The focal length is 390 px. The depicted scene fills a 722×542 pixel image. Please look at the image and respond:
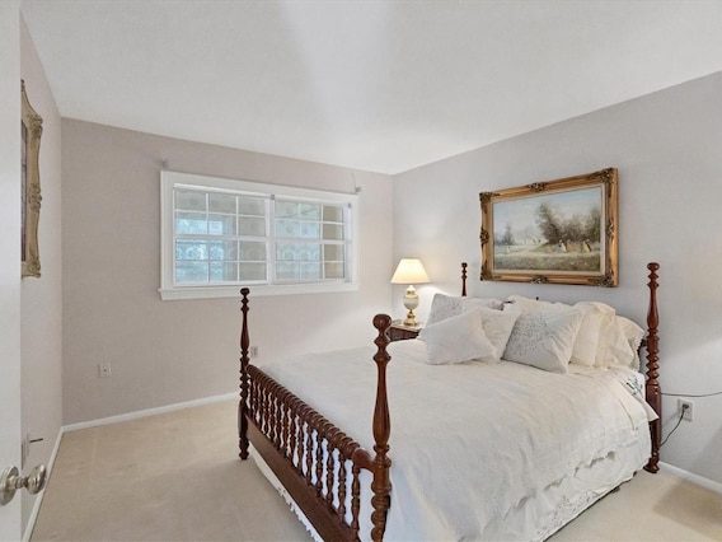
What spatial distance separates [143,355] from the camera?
11.2ft

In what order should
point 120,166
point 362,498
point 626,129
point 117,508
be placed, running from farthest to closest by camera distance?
point 120,166
point 626,129
point 117,508
point 362,498

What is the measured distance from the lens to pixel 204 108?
291cm

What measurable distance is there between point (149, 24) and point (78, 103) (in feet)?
4.45

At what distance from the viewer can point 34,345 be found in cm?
217

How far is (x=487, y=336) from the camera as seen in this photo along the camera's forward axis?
106 inches

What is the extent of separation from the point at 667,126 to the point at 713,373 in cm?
157

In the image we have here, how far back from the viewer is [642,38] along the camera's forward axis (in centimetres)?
196

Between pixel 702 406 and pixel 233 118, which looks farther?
pixel 233 118

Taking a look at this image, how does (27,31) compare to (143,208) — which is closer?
(27,31)

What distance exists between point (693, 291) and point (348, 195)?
3.28 m

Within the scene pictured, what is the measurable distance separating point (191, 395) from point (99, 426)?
2.34 feet

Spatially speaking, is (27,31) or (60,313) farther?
(60,313)

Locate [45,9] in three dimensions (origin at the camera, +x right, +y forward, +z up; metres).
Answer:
(-1.46, 1.82, 1.21)

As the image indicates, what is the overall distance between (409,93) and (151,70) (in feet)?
5.25

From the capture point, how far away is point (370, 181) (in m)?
4.78

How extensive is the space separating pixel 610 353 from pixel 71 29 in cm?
359

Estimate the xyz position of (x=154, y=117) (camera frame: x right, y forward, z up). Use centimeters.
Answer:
(-162, 309, 120)

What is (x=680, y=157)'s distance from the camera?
2.45 m

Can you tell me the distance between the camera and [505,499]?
157cm

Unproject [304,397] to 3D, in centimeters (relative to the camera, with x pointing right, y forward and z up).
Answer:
(-30, 211, -68)

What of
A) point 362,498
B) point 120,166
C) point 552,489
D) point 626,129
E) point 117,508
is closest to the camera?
point 362,498

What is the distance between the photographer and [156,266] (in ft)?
11.5
